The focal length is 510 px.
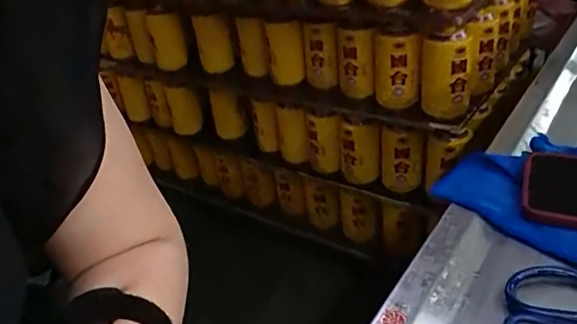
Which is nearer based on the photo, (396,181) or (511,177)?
(511,177)

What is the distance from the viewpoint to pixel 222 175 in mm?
1459

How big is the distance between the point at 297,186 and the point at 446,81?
1.641 feet

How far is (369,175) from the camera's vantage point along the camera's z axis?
1.117m

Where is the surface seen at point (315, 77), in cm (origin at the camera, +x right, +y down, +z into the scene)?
(5.9, -18.1, 109.8)

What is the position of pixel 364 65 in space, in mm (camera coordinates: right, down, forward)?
(151, -190, 1006)

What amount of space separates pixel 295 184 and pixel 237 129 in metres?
0.212

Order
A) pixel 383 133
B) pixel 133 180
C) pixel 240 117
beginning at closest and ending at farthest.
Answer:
pixel 133 180, pixel 383 133, pixel 240 117

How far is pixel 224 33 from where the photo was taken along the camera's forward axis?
1216 mm

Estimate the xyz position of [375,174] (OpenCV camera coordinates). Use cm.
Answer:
(18.8, 2.7, 110.4)

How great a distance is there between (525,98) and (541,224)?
27.0 centimetres

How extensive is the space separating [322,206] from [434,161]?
1.137ft

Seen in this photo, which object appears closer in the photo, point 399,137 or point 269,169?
point 399,137

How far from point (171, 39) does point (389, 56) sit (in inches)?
25.49

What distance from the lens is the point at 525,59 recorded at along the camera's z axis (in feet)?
3.865

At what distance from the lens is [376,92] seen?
102.0 cm

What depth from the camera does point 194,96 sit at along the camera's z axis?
138.4cm

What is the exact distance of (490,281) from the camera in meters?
0.366

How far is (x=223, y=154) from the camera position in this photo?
141.4 cm

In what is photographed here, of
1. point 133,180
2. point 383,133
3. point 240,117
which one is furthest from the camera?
point 240,117

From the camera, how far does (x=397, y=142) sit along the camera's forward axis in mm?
1027

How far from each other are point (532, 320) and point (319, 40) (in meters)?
0.809

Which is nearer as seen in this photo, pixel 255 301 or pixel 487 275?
pixel 487 275
